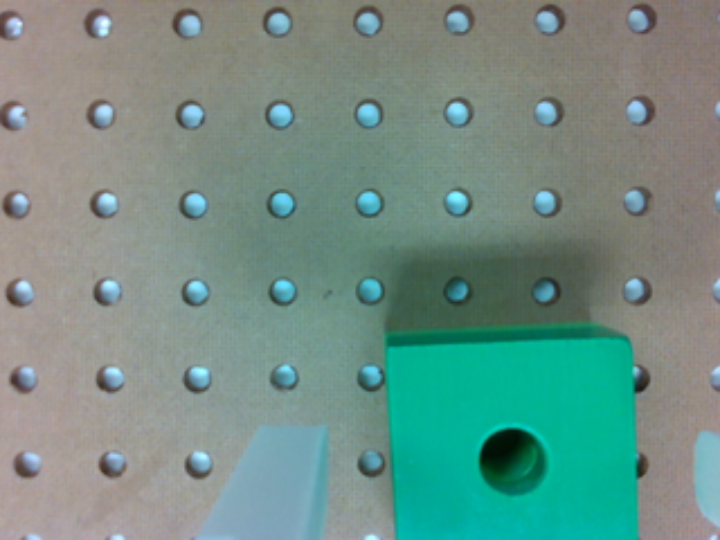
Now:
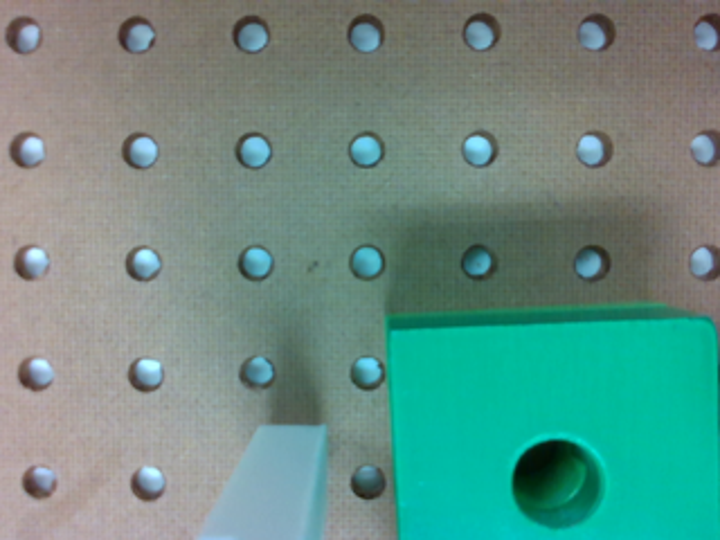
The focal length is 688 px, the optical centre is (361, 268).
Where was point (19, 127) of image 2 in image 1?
[97, 186]
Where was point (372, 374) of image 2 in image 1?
[374, 378]
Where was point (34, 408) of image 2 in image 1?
[109, 406]
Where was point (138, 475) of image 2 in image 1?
[190, 458]
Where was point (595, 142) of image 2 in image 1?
[548, 196]
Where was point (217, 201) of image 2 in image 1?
[252, 243]
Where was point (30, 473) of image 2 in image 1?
[105, 458]
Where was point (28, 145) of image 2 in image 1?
[104, 199]
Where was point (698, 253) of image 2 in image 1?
[630, 283]
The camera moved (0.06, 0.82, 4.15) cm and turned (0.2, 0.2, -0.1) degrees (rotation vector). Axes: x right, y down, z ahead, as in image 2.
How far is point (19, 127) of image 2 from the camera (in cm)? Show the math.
Same point in image 1: (97, 186)
Lens distortion: small
Corrected for the turn = (97, 186) rotated by (-0.2, -0.2, 0.1) degrees = (94, 188)
Shift in x = 94 - 19 = 75 px
Pixels from centre = 94 - 361 = -267 px
Depth = (focal length * move right - pixels from centre * move ahead) / shift = (688 * 0.06 - (-267) * 4.15) / 75 = (41.28 - (-1108.05)) / 75 = 1149.33 / 75 = 15.3 cm
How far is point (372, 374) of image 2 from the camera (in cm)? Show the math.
Same point in image 1: (374, 378)
Lens distortion: small
Corrected for the turn = (374, 378) rotated by (-0.2, -0.2, 0.1) degrees = (371, 380)
Shift in y = 380 - 374 = 6 px, too small to triangulate
Depth ~ 15.5 cm
